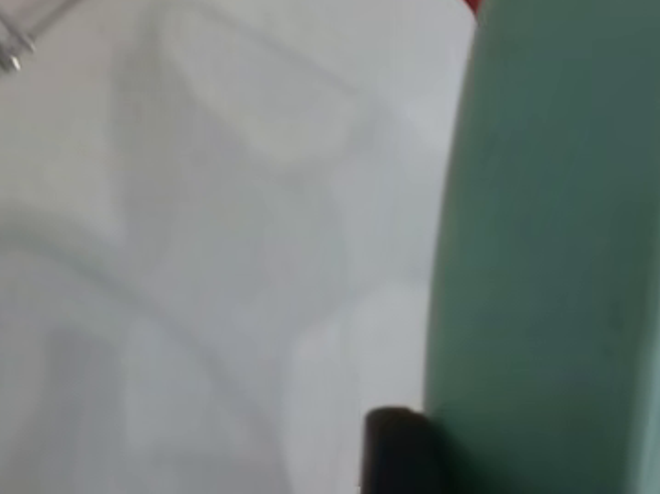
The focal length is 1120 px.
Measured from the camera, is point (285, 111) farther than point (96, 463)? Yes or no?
Yes
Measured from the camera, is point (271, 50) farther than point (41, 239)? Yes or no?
Yes
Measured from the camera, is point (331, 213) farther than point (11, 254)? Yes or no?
Yes
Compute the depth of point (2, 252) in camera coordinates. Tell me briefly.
Close to 30.1 centimetres.
